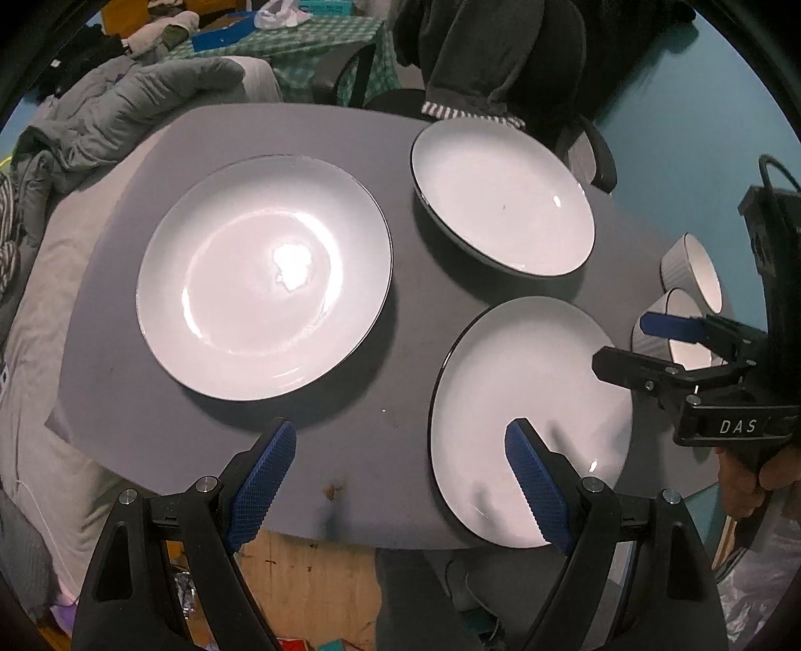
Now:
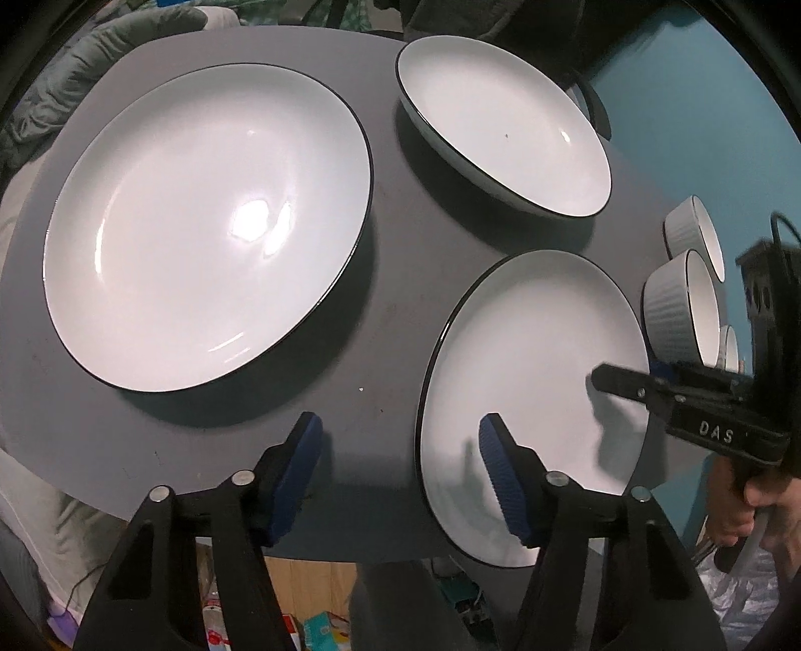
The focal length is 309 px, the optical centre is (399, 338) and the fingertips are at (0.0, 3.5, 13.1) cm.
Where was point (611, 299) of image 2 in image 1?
[594, 338]
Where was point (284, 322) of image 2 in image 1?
[329, 360]
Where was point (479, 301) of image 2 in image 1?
[476, 337]
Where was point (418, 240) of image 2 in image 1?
[427, 300]
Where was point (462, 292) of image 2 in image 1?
[460, 331]
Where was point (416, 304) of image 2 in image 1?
[427, 348]
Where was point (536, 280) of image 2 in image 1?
[527, 322]
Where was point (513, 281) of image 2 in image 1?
[505, 322]
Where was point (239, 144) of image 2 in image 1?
[289, 222]
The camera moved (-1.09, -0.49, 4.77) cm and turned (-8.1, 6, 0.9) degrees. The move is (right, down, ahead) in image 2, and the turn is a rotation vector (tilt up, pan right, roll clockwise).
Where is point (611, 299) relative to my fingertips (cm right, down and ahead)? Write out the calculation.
Same point in image 1: (594, 338)
Lens distortion: too large to triangulate
Estimated depth ≈ 14.6 cm
Right of the camera ≈ 12.1 cm
Down from the camera ≈ -2.2 cm
From the fingertips = (right, down, depth) - fingertips = (12.1, -2.2, 14.6) - (0.0, 3.5, 13.1) = (12.1, -5.7, 1.5) cm
Between the fingers? no
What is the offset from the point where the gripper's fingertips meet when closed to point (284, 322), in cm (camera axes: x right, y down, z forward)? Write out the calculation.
Same point in image 1: (329, 360)
Lens distortion: too large to triangulate
Estimated depth ≈ 11.3 cm
Right of the camera ≈ -4.5 cm
Down from the camera ≈ -0.6 cm
From the fingertips = (right, down, depth) - fingertips = (-4.5, -0.6, 11.3) - (0.0, 3.5, 13.1) = (-4.5, -4.1, -1.8) cm
Between the fingers? no
